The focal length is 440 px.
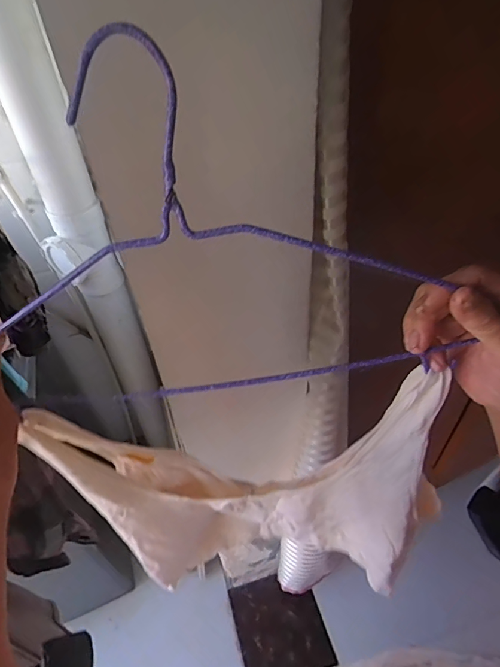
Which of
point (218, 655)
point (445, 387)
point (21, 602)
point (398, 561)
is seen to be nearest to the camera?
point (445, 387)

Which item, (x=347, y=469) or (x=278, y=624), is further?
(x=278, y=624)

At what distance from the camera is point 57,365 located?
1366 mm

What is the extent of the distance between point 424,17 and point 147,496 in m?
0.481

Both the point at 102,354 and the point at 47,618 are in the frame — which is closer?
the point at 47,618

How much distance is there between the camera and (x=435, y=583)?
1.275m

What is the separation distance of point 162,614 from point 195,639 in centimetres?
12.1

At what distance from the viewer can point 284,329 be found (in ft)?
2.266

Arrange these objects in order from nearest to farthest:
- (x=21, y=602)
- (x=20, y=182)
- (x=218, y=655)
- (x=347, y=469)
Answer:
(x=347, y=469)
(x=21, y=602)
(x=20, y=182)
(x=218, y=655)

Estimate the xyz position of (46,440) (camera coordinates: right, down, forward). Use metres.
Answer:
(-0.162, 0.085, 0.351)

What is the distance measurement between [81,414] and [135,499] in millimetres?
1173

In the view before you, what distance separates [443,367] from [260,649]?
4.228 ft

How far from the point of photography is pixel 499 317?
271 millimetres

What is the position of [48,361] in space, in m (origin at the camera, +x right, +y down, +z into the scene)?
(-0.621, 0.086, 1.352)

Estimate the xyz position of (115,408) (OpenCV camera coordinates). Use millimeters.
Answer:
(-462, 255, 1507)

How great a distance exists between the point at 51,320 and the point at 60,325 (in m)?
0.028

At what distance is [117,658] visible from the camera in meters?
1.245

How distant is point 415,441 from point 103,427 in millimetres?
1435

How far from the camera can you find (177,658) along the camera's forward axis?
1249 millimetres

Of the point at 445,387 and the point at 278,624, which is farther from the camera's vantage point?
the point at 278,624

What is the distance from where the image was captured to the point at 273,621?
1315 millimetres

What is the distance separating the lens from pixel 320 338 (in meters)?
0.690

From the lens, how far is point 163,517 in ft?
1.527
